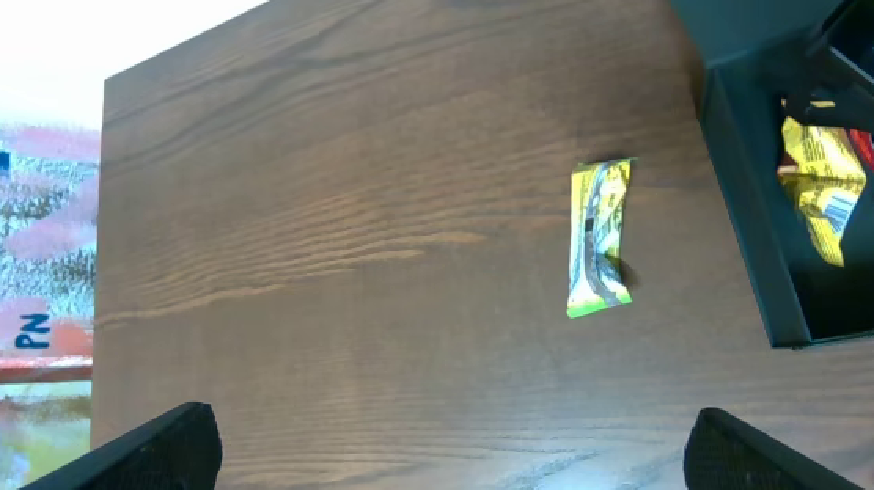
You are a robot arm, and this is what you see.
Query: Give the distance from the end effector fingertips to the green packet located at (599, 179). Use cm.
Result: Around 32.2 cm to the green packet located at (599, 179).
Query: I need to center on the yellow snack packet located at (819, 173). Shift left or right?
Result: Confirmed: right.
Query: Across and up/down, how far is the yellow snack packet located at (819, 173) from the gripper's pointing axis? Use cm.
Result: Aligning the claw with the yellow snack packet located at (819, 173) in the gripper frame takes 25.0 cm to the right and 3.0 cm down.
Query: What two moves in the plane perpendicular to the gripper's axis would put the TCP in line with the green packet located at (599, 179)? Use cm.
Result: In the tool frame, pointing the fingers straight at the green packet located at (599, 179) calls for a shift of 11.3 cm to the right and 4.8 cm down.
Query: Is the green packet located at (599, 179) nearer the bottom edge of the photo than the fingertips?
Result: No.
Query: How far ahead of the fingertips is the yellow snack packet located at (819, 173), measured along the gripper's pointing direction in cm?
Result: 25.9 cm or so.
